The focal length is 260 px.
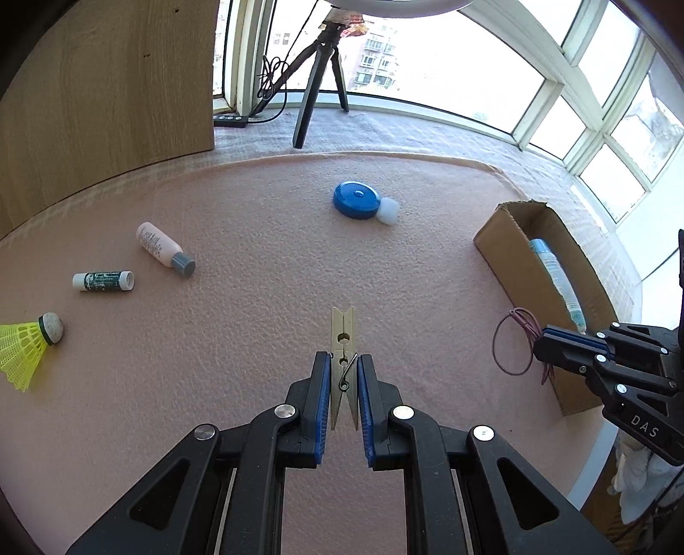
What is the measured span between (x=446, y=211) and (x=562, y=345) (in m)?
0.24

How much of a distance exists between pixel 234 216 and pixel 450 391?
9.76 inches

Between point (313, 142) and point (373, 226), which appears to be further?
point (313, 142)

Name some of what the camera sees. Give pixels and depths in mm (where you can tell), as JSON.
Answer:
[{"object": "pink mat", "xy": [214, 384], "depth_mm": 155}, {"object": "wooden clothes peg", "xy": [343, 329], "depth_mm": 132}, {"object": "yellow shuttlecock", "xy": [26, 346]}, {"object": "grey cap", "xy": [184, 265], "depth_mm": 176}, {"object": "blue round tape measure", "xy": [356, 199], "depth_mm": 259}, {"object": "small white block", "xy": [389, 211], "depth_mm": 264}]

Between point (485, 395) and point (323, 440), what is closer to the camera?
point (323, 440)

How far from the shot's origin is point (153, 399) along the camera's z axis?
0.446 ft

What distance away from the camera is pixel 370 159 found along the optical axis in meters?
0.33

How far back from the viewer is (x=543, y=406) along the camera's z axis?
20.0 centimetres

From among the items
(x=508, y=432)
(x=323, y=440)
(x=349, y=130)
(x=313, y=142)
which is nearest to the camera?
(x=323, y=440)

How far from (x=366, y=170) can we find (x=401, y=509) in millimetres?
358

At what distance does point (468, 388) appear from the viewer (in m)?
0.20

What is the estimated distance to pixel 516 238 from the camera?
230mm

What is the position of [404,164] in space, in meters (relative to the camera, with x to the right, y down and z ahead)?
(0.090, -0.187, 0.348)

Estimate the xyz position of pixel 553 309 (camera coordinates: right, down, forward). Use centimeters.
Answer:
(21.3, 1.9, 20.4)

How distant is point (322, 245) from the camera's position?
23.4 cm

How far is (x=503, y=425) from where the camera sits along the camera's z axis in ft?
0.60

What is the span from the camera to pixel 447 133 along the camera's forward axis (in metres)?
0.50

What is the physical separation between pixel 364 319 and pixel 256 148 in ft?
0.87
